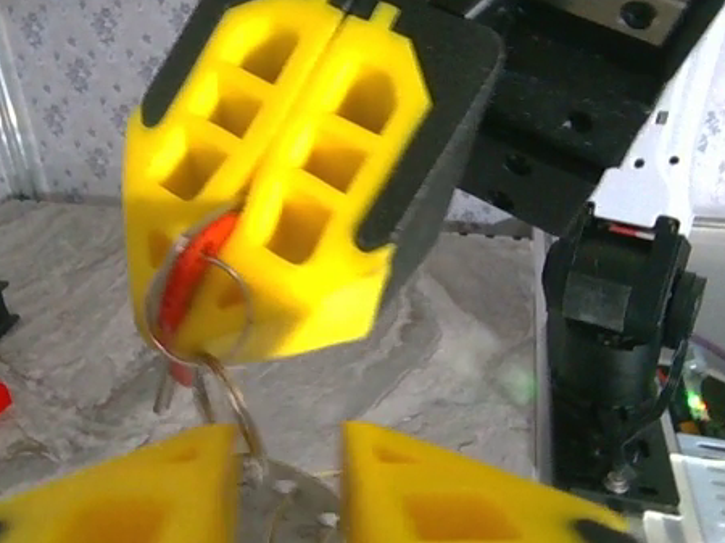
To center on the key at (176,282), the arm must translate left.
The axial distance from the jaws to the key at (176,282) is 17 mm.
